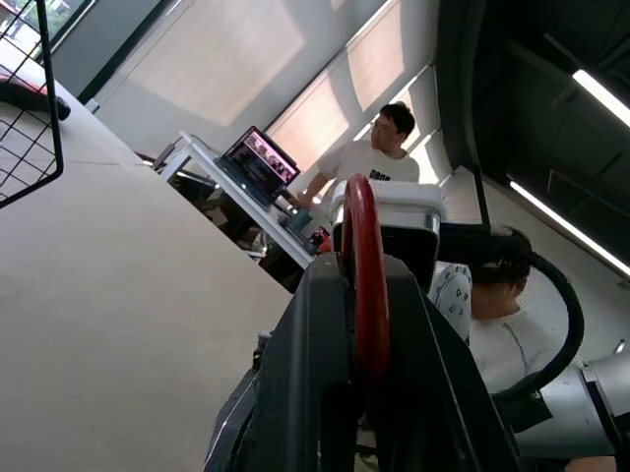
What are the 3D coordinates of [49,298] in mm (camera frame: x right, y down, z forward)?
(-167, 39, 242)

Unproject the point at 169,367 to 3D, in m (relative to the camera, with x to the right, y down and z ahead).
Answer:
(-0.104, 0.094, 0.277)

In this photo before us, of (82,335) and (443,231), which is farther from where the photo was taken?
(82,335)

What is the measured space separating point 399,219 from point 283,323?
7.9 cm

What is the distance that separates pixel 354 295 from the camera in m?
0.071

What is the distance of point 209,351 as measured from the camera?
13.08 inches

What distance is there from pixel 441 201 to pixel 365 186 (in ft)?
0.223

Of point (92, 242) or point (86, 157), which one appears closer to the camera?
point (92, 242)

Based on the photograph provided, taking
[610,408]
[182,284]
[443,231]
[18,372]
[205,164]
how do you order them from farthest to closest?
1. [205,164]
2. [182,284]
3. [610,408]
4. [18,372]
5. [443,231]

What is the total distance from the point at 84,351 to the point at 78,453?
2.59 inches

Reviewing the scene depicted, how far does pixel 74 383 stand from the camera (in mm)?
207

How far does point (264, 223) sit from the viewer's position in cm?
152.1

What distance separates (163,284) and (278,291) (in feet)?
0.887

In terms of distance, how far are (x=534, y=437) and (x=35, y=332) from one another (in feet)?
1.095

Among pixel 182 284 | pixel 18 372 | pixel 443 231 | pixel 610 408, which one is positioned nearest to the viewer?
pixel 443 231

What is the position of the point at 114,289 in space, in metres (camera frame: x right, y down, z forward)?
(-0.155, 0.042, 0.300)

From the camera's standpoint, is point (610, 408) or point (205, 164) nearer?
point (610, 408)

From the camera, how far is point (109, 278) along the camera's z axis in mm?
306

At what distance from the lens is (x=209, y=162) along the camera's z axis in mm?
1512

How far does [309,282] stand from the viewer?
0.233 ft

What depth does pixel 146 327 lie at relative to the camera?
29.2 cm

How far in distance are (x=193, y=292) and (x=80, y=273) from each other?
0.127 m

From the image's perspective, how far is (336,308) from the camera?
0.066 m
